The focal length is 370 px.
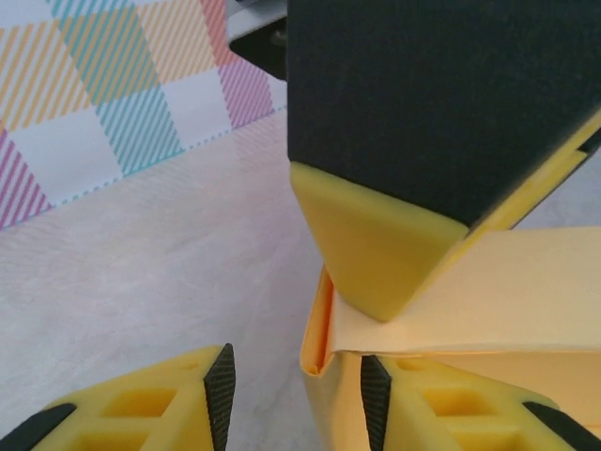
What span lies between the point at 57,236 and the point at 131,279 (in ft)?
0.412

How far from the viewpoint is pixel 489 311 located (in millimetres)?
83

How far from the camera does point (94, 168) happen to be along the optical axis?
0.436m

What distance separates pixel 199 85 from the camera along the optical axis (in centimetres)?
49.9

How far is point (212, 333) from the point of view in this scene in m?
0.219

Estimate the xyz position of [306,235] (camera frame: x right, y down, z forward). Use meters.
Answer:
(0.009, 0.007, 0.288)

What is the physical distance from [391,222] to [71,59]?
1.480ft

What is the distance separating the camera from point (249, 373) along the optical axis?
7.58 inches

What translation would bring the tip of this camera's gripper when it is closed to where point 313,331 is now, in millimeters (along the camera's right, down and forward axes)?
(4, -8, 5)

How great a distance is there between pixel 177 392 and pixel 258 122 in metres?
0.500

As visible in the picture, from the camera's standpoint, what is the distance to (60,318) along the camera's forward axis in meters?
0.247

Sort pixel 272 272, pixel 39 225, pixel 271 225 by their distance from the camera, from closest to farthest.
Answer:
1. pixel 272 272
2. pixel 271 225
3. pixel 39 225

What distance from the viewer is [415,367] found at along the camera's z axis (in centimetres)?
7.7

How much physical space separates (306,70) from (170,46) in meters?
0.469

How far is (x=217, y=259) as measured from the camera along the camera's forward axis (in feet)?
0.913

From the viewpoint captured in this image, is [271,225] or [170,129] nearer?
[271,225]

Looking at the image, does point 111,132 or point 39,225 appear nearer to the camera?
point 39,225

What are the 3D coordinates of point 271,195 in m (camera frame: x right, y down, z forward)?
(-0.022, -0.029, 0.347)

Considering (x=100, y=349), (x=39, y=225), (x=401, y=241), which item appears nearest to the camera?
(x=401, y=241)

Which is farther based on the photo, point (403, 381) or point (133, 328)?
point (133, 328)

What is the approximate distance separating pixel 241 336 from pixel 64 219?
10.27 inches

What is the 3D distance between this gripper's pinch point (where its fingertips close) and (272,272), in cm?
16.6

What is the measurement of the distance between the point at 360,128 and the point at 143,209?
342mm

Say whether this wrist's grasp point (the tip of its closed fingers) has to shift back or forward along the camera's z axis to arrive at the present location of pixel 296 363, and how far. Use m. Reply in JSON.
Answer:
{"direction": "forward", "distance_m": 0.101}

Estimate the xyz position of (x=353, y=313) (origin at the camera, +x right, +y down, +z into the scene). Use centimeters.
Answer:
(1.4, 2.1, 9.1)

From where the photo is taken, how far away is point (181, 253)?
29.0 cm

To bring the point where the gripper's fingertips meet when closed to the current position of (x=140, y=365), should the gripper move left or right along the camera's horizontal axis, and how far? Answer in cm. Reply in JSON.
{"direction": "left", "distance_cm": 8.8}
